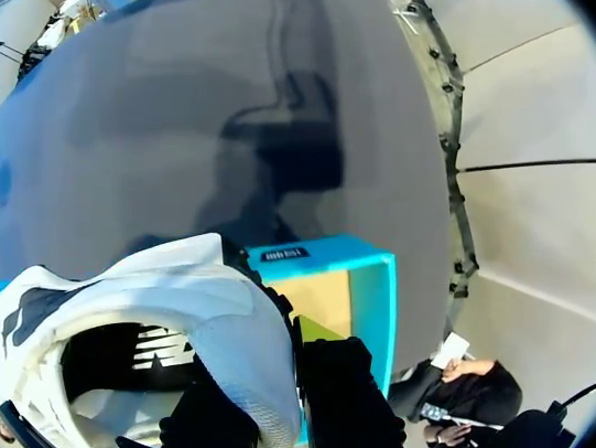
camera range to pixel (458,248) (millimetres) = 1272
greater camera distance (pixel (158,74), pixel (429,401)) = pixel (429,401)
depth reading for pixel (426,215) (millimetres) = 390
